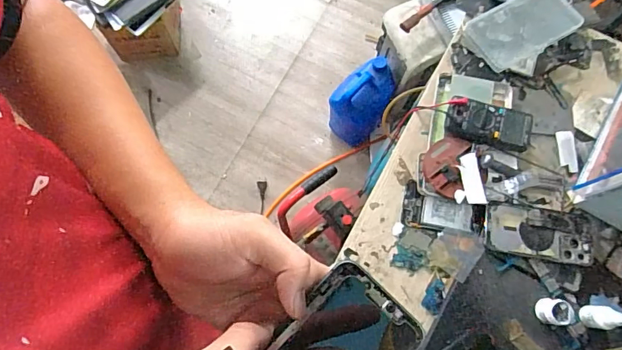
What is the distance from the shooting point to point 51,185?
0.262 metres

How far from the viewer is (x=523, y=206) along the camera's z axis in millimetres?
676

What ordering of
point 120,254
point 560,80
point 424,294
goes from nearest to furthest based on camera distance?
point 120,254, point 424,294, point 560,80

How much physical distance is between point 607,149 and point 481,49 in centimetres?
24.7

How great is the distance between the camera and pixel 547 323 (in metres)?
0.623

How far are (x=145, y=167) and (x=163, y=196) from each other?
0.028m

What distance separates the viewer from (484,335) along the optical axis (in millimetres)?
630

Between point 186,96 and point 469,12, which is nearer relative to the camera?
point 469,12

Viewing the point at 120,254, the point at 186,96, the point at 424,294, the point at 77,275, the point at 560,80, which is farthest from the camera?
the point at 186,96

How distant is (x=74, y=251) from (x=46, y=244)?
26 mm

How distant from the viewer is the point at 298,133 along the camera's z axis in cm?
151.4

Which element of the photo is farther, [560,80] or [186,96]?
[186,96]

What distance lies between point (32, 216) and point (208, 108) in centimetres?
133.8

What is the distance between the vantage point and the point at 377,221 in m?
0.695

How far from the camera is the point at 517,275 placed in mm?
652

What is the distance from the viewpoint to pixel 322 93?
60.60 inches

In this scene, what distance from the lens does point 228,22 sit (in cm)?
163.7

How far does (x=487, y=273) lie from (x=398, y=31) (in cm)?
80.7

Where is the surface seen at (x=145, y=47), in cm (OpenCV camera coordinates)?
(-57.0, -43.9, 154.4)

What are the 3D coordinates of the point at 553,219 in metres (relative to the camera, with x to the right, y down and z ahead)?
(0.363, 0.066, 0.671)

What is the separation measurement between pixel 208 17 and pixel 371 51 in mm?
602

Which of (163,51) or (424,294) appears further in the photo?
(163,51)

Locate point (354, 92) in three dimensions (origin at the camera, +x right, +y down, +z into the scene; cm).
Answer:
(12.3, -23.5, 127.6)
